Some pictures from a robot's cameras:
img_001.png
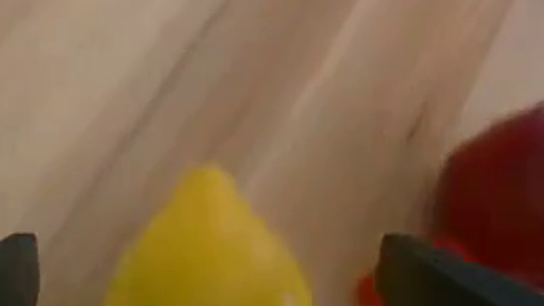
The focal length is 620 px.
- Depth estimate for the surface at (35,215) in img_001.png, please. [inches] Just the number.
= 5.5
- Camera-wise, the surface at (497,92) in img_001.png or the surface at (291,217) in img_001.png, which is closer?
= surface at (291,217) in img_001.png
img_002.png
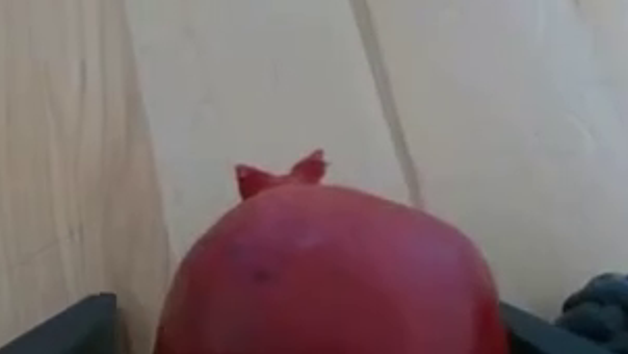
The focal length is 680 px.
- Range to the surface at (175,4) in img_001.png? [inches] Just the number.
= 6.7
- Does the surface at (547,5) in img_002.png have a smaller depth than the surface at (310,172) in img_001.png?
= Yep
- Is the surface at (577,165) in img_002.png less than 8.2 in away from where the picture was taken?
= Yep
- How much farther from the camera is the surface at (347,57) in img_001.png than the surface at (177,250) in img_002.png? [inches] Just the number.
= 2.9
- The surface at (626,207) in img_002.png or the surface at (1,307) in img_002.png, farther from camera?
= surface at (626,207) in img_002.png
